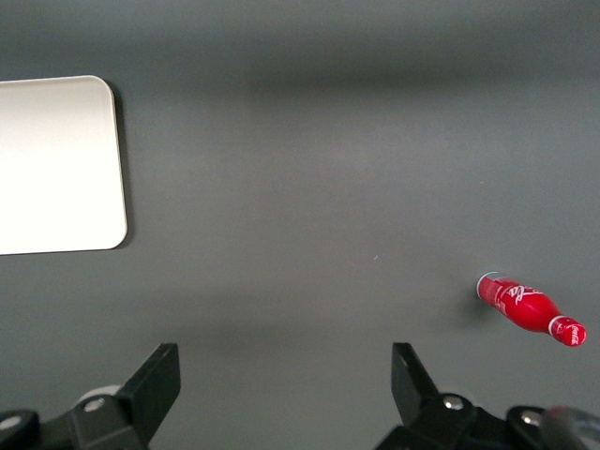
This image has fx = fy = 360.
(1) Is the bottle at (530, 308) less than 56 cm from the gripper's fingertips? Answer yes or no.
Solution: yes
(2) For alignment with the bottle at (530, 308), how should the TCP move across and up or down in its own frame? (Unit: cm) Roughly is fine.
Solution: right: 28 cm, down: 8 cm
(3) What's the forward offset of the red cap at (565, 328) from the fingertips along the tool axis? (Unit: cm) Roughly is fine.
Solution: 21 cm
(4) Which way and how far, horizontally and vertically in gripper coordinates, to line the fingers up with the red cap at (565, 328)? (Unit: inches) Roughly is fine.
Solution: right: 11 in, down: 3 in
